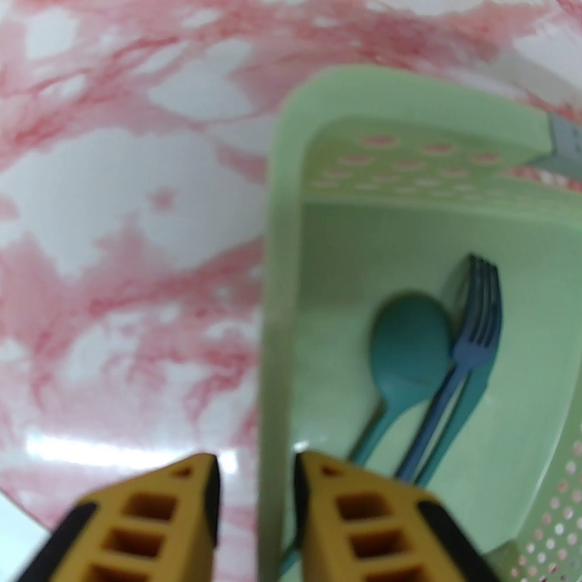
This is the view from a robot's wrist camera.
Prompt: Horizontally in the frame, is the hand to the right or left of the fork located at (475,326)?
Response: Left

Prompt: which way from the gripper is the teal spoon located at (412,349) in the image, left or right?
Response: Right

